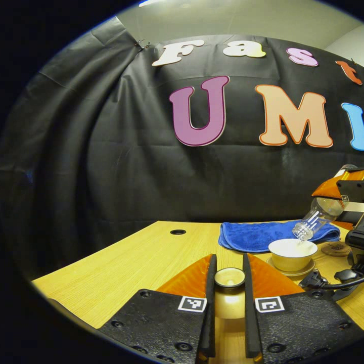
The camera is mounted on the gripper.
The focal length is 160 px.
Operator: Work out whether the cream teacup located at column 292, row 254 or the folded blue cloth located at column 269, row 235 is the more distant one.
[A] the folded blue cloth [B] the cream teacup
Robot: A
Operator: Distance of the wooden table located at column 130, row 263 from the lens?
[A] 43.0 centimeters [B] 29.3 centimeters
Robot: B
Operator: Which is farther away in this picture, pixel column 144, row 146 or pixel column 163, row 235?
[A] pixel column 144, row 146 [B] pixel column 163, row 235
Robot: A
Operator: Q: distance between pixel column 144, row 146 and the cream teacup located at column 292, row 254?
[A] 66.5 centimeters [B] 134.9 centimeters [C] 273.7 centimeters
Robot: A
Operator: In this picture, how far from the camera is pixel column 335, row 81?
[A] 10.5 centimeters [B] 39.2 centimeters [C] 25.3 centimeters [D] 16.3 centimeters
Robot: B
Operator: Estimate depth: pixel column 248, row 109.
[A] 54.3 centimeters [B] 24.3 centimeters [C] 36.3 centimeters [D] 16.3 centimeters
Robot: A
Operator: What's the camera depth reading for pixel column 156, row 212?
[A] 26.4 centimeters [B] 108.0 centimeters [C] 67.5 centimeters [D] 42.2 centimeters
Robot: C
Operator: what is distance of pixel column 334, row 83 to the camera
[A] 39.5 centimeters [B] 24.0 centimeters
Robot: A
